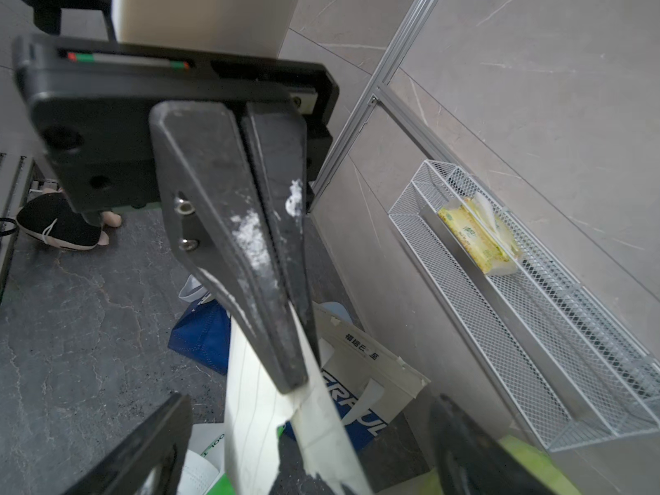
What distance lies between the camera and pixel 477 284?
0.569 meters

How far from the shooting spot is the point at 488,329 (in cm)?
49.3

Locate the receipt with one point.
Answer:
(255, 423)

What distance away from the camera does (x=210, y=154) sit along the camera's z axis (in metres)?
0.080

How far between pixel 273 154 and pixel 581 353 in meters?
0.517

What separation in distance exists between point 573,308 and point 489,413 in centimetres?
24.6

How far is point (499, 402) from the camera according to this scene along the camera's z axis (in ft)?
1.757

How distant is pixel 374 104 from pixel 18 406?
0.903 m

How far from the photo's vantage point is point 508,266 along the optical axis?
447 mm

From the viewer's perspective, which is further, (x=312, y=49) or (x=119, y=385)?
(x=312, y=49)

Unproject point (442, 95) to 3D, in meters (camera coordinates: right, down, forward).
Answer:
(0.251, -0.318, 0.639)

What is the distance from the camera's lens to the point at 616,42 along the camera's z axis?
42.9cm

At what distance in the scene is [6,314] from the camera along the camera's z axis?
15.20 inches

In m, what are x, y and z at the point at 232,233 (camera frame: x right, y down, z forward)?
(-0.028, -0.004, 0.078)

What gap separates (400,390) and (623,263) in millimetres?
362

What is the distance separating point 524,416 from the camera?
0.406 meters

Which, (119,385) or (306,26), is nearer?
(119,385)

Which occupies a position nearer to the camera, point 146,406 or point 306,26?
point 146,406
